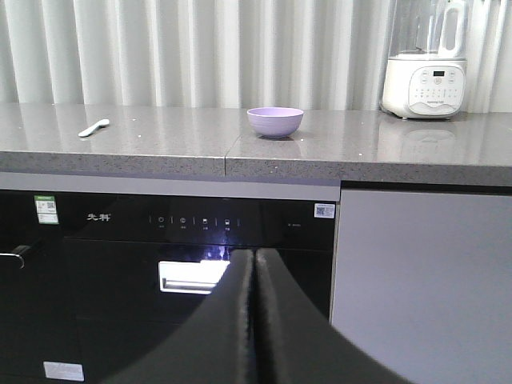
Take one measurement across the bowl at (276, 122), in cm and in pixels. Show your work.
Real size ~ 11.7 cm
Opposite edges: (249, 122), (300, 122)
Size in the image = 300 - 249 = 51 px
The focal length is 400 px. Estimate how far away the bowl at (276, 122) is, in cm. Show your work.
Distance from the camera = focal length * real size / size in the image = 400 * 11.7 / 51 = 91.8 cm
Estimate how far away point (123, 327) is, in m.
0.939
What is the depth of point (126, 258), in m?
0.876
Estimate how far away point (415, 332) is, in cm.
85.6
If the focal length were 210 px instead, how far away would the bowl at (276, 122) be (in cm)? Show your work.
Distance from the camera = focal length * real size / size in the image = 210 * 11.7 / 51 = 48.2 cm
